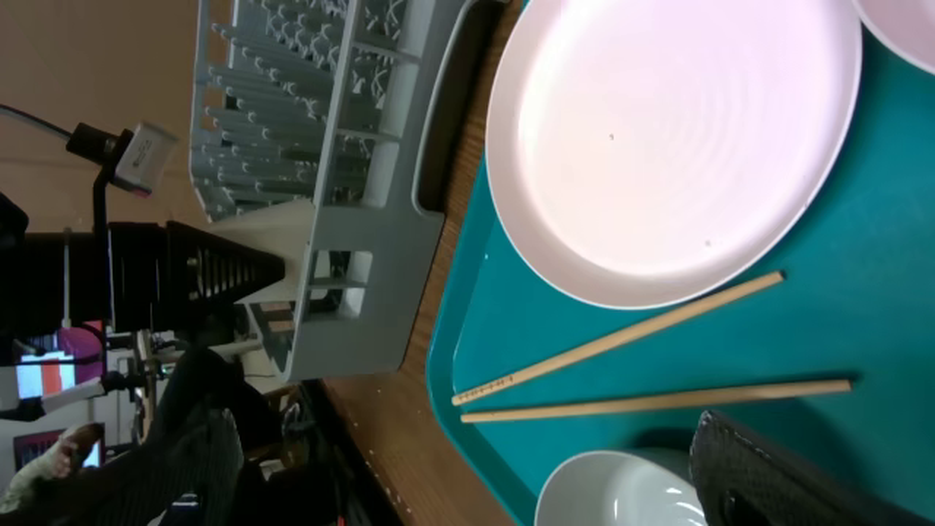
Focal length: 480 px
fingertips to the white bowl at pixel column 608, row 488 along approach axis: 9.5 cm
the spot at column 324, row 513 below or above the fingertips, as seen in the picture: Below
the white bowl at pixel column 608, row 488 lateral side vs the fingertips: Right
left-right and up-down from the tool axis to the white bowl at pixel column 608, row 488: Right: 7.2 cm; down: 13.0 cm
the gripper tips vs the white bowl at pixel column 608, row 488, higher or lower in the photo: Higher
